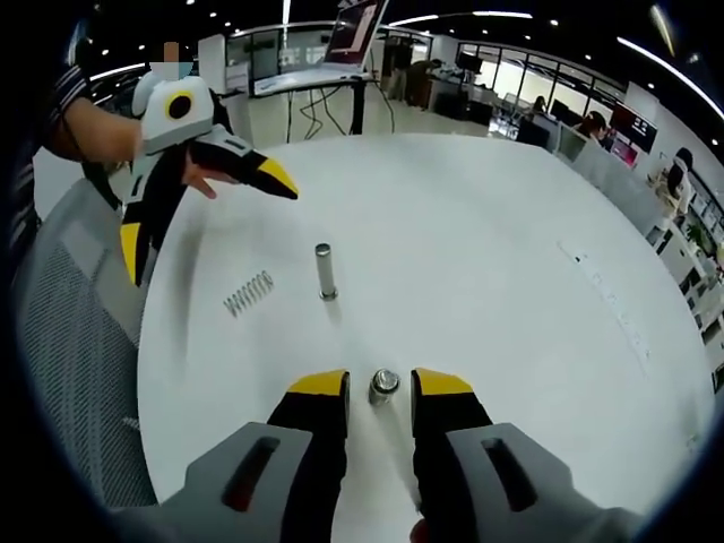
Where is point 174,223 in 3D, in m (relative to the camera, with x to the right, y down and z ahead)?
(-0.309, -0.069, 0.277)

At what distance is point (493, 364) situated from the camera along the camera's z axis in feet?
0.568

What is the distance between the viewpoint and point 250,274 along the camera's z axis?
0.224 m

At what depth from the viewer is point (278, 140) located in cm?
222.2

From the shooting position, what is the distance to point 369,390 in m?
0.147

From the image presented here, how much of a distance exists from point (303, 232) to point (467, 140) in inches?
22.24

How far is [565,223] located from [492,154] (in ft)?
0.930

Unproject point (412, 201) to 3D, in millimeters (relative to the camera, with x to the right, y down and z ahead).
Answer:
(56, -92, 325)

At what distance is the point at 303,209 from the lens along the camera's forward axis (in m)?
0.300

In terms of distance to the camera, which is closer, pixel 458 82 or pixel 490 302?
pixel 490 302

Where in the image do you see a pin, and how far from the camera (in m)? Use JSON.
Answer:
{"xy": [382, 386], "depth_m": 0.114}

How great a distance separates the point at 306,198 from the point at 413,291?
0.201 m

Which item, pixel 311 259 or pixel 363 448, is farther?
pixel 311 259

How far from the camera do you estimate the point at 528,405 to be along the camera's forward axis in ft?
0.477

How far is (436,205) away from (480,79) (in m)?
5.371

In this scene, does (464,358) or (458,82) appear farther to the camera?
(458,82)

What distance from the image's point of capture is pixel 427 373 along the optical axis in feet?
0.320

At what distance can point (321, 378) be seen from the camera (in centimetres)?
9.4
